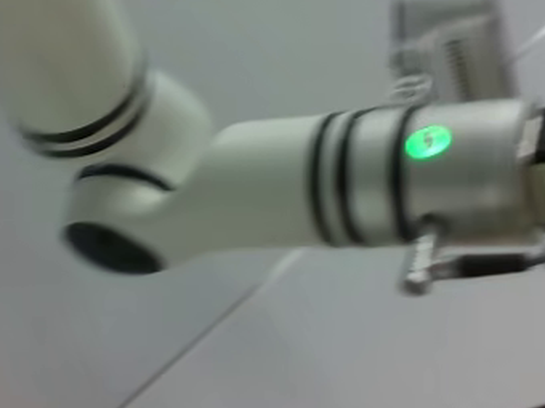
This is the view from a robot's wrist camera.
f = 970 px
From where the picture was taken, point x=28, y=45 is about 354 millimetres away.
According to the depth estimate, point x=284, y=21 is 604 millimetres from the camera.
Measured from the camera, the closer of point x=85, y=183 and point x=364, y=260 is point x=85, y=183.
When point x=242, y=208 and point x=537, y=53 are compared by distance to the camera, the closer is point x=242, y=208.
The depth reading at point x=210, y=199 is 424 millimetres.
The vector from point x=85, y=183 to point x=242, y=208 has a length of 74 millimetres.
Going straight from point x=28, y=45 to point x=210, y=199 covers 110 millimetres.
